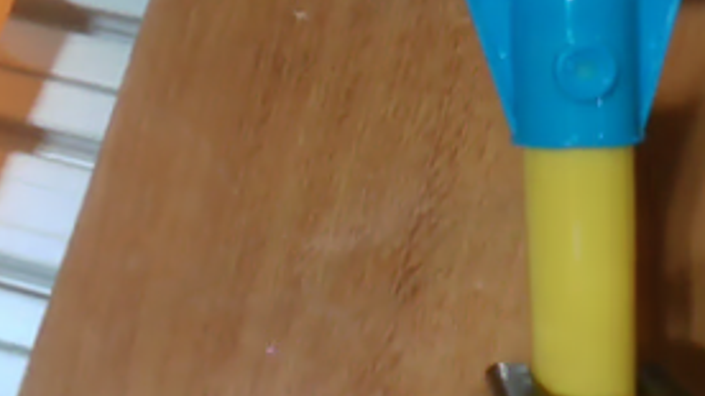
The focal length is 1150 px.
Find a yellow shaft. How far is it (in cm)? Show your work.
Position in the image: (578, 182)
Endpoints: (533, 309), (635, 305)
Size in the image = √((635 − 533)² + (309 − 305)²) = 102 px
Actual size ≈ 1.4 cm
Depth = focal length × actual size ÷ size in the image = 1150 × 1.4 ÷ 102 = 15.8 cm
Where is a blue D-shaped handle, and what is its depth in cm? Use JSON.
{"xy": [573, 16], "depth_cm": 15.5}
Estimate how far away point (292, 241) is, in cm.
36.7
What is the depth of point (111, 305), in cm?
36.8
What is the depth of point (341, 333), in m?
0.358
